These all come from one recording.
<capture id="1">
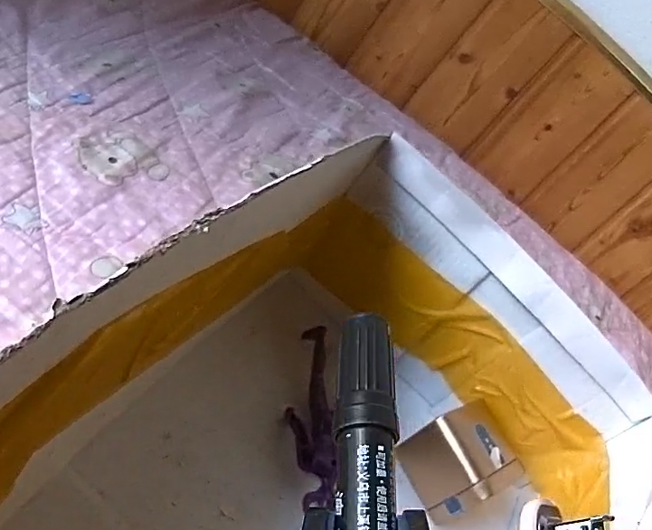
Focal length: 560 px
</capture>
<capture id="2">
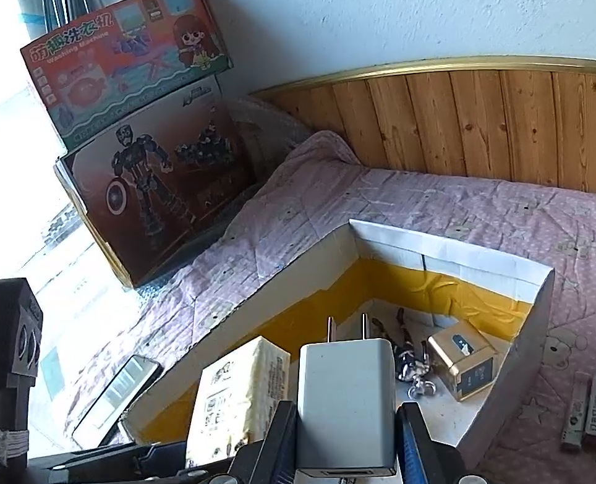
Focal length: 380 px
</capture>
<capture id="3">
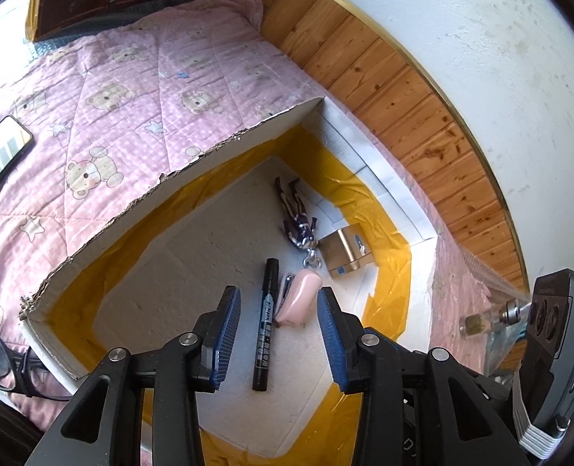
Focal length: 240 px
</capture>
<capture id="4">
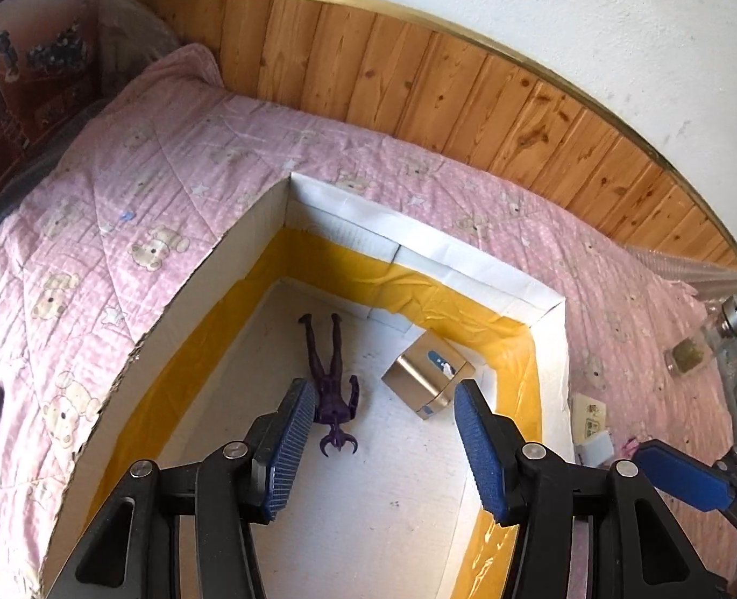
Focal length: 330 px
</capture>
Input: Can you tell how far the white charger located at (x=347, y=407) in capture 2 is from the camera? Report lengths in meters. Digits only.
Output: 0.104
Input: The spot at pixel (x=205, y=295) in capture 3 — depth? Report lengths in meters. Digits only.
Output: 0.208
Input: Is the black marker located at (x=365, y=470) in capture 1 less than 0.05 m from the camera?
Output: No
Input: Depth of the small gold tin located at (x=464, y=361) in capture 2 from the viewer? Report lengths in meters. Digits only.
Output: 0.289
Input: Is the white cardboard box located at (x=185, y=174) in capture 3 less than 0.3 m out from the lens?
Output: Yes
